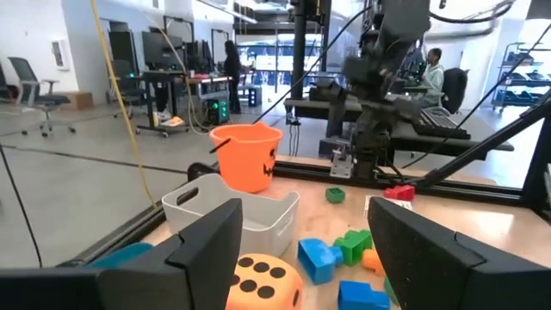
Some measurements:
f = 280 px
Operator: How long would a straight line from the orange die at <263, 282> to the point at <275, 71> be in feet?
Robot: 16.6 feet
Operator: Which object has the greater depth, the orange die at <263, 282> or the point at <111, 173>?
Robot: the point at <111, 173>
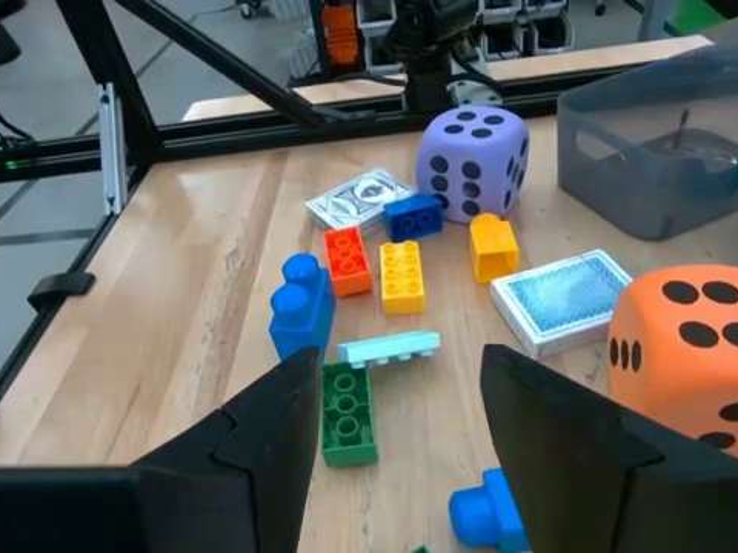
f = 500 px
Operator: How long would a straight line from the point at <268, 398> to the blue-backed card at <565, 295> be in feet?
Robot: 1.0 feet
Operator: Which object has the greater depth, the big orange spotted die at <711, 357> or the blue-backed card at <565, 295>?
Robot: the blue-backed card
